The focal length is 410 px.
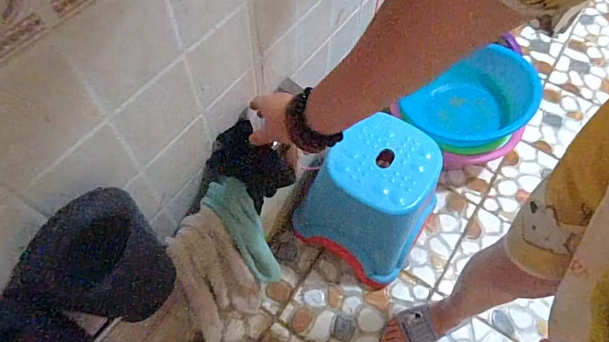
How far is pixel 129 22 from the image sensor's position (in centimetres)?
34.9

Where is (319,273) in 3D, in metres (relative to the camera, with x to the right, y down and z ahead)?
(0.040, 0.280, 1.134)

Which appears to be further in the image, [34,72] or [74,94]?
[74,94]

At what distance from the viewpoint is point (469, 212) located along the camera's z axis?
3.976ft

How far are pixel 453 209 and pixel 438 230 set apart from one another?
0.261ft

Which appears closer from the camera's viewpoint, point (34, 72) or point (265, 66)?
point (34, 72)

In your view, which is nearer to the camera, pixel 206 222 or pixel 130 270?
pixel 130 270

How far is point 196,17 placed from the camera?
41.2 cm

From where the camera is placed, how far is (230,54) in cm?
49.8

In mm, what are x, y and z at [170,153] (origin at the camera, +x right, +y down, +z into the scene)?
(-163, -22, 506)

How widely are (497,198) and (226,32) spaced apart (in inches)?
41.93

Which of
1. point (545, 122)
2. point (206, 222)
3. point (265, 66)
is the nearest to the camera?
point (206, 222)

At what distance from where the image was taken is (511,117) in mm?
1134

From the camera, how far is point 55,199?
0.38 meters

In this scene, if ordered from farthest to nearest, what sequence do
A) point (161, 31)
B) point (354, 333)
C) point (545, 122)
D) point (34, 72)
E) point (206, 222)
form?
1. point (545, 122)
2. point (354, 333)
3. point (206, 222)
4. point (161, 31)
5. point (34, 72)

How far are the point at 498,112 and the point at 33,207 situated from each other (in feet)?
3.64

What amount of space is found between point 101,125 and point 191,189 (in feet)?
0.72

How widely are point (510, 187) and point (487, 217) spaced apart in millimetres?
150

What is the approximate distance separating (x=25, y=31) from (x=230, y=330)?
96.8 cm

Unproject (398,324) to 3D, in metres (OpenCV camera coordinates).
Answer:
(0.240, 0.392, 1.057)

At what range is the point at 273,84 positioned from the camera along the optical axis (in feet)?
2.06

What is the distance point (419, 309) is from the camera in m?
1.03

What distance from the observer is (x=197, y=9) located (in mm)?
406
